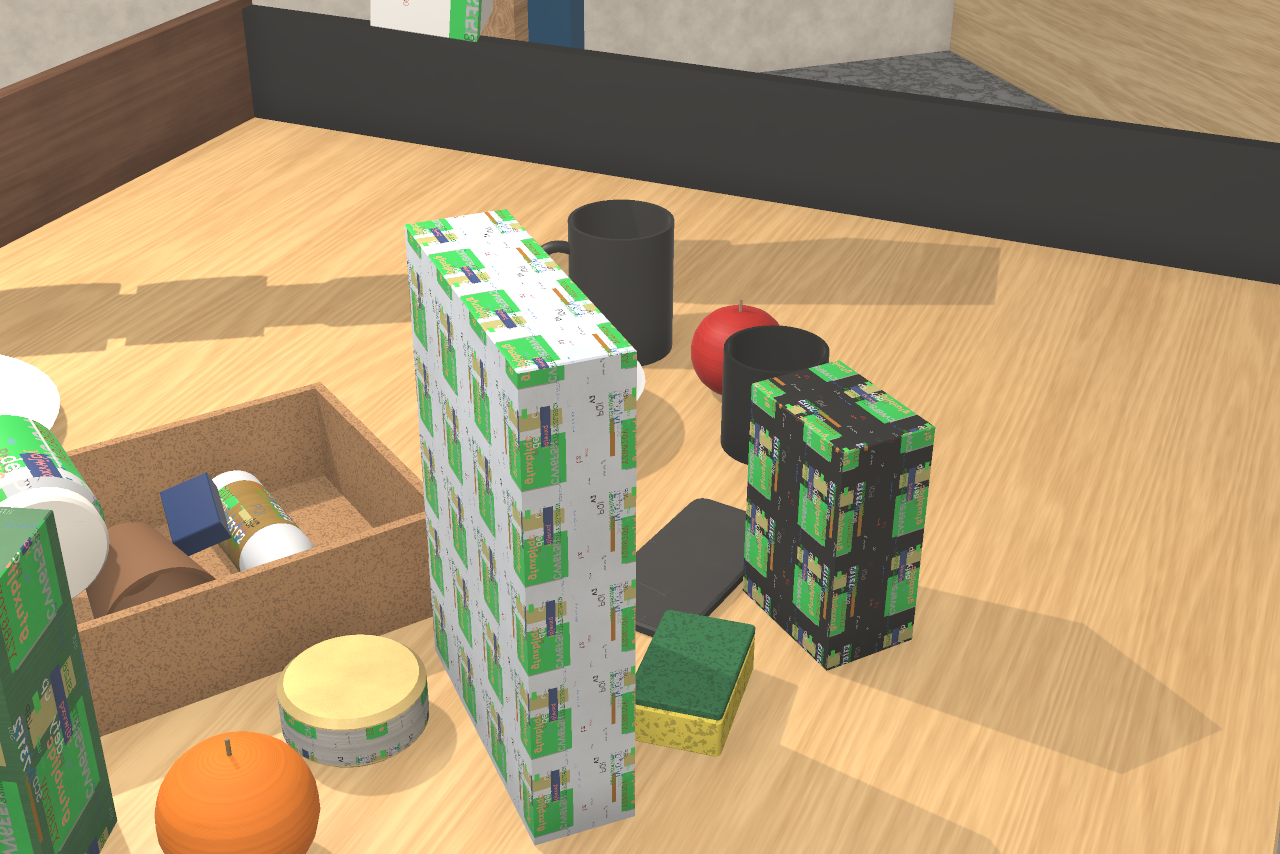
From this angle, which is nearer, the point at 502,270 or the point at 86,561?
the point at 502,270

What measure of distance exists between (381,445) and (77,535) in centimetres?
21.0

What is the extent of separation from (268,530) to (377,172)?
76.4cm

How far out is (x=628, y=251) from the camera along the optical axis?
50.51 inches

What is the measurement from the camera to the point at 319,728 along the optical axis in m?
0.896

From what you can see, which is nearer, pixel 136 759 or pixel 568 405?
pixel 568 405

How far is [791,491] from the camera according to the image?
97.5 cm

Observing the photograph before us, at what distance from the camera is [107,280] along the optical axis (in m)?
1.478

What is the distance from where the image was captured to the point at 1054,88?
4506mm

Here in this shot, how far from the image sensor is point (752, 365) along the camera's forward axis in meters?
1.234

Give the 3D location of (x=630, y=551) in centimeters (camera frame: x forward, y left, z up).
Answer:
(79.2, 0.5, -6.1)

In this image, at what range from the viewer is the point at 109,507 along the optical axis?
1.094 metres

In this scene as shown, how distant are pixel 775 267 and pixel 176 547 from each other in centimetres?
69.8

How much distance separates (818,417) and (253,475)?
0.428 m

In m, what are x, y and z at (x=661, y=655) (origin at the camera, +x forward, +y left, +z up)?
(0.949, -0.013, -0.134)

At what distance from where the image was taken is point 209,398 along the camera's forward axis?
1.286m
